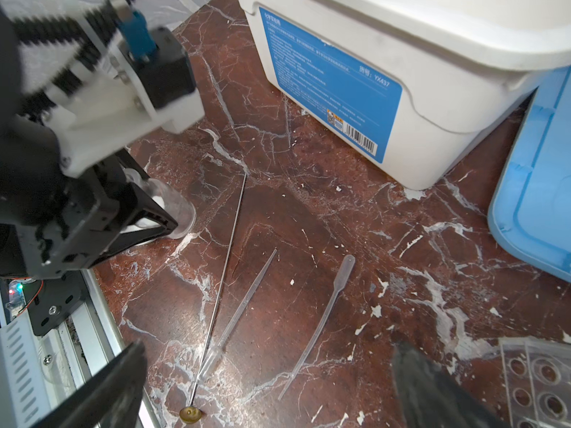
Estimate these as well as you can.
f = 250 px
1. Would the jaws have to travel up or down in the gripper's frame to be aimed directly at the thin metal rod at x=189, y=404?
Go down.
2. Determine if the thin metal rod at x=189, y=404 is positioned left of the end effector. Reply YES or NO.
YES
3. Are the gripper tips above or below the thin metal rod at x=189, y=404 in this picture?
In the picture, the gripper tips are above the thin metal rod at x=189, y=404.
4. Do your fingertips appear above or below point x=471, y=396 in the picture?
In the picture, the fingertips are above point x=471, y=396.
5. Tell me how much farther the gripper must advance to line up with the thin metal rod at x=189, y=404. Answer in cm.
I'd say 7.2 centimeters.
